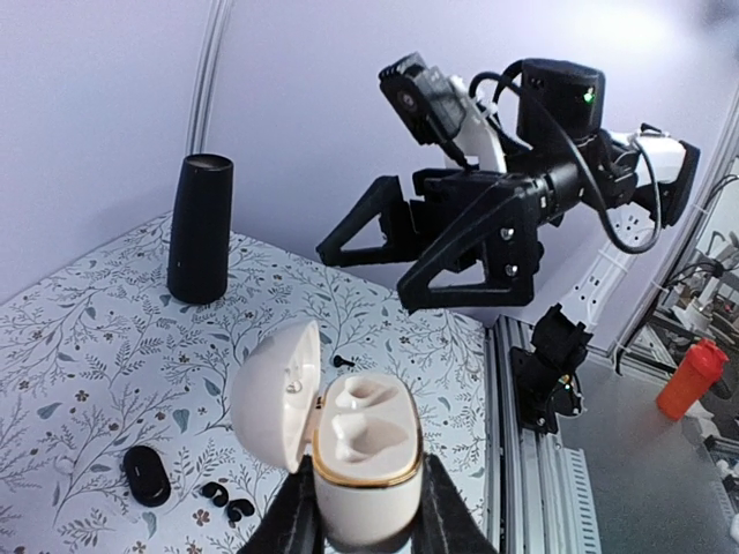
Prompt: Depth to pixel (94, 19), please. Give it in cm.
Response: The camera is 39.1 cm from pixel (94, 19).

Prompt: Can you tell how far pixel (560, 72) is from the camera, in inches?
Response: 8.4 in from the camera.

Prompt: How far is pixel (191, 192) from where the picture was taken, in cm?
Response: Pixel (191, 192) sits about 47.7 cm away.

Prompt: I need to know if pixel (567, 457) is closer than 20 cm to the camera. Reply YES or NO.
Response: NO.

